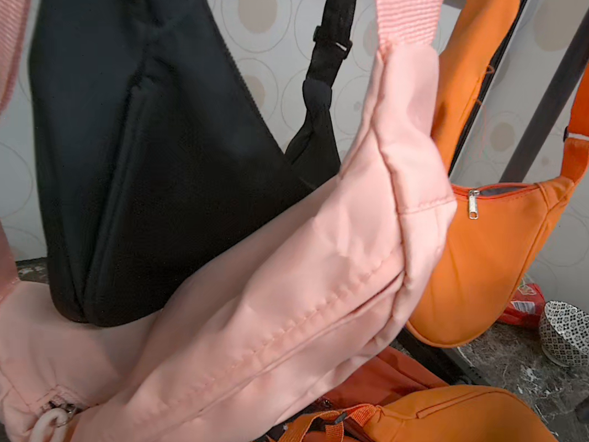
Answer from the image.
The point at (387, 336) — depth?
Around 141 mm.

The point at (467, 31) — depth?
Around 213 mm.

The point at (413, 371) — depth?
Around 410 mm.

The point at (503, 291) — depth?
Around 341 mm.

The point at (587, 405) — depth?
Around 222 mm.

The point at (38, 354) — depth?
Around 211 mm.

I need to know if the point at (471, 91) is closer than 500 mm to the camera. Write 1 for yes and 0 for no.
1

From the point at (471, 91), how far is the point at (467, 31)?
approx 31 mm

